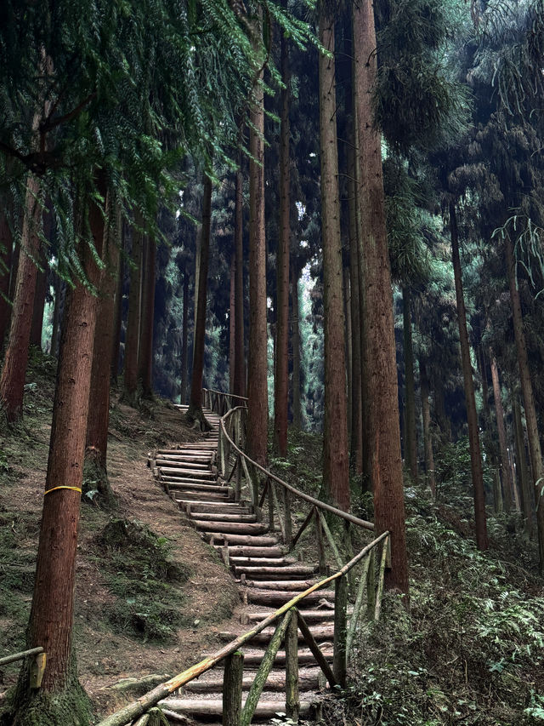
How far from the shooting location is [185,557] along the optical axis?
28.8 ft

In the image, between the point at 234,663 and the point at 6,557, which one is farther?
the point at 6,557

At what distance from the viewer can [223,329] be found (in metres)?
31.5

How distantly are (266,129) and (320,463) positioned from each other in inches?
409

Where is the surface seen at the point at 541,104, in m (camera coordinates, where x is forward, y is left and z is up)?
(16.64, -7.43, 7.14)

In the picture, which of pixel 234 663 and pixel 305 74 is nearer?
pixel 234 663

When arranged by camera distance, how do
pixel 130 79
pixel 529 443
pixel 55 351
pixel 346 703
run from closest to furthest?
pixel 130 79 → pixel 346 703 → pixel 529 443 → pixel 55 351

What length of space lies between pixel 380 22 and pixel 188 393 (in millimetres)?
24053

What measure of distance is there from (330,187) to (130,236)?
53.7 ft

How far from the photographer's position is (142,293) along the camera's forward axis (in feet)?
65.6

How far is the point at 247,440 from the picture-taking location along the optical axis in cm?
1373

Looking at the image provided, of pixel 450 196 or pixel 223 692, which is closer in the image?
pixel 223 692

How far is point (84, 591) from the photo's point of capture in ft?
22.2

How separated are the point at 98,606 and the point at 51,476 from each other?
107 inches

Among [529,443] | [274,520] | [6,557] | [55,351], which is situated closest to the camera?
[6,557]

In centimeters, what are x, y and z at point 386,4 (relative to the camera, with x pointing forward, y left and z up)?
(1439, -273, 855)

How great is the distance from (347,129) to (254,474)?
34.8 ft

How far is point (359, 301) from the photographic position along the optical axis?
15.7 metres

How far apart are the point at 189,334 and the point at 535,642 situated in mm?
33851

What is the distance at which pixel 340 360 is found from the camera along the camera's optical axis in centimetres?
1166

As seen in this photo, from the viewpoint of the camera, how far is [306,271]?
41062mm

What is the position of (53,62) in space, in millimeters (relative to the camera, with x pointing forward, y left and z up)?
(3629, 1313, 1807)

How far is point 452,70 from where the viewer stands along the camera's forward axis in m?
16.6
